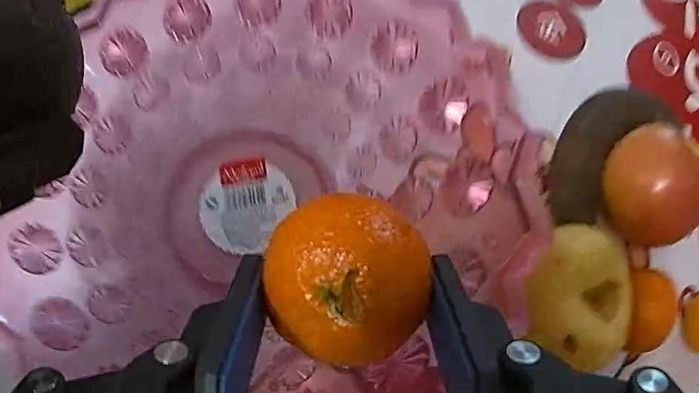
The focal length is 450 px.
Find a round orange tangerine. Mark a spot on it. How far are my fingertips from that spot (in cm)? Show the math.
Where the fingertips would meet: pixel (349, 273), depth ≈ 12.9 cm
Round orange tangerine: pixel (348, 280), depth ≈ 9.5 cm
Ahead = object depth - fingertip depth = 9.5 - 12.9 = -3.4 cm
Right of the fingertips ≈ 0.0 cm
Down from the fingertips ≈ -0.8 cm
Straight-line distance = sqrt(ahead^2 + right^2 + down^2) = sqrt((-3.4)^2 + 0.0^2 + (-0.8)^2) = 3.5 cm
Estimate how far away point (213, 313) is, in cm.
8.7
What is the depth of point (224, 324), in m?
0.08
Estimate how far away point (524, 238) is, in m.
0.16
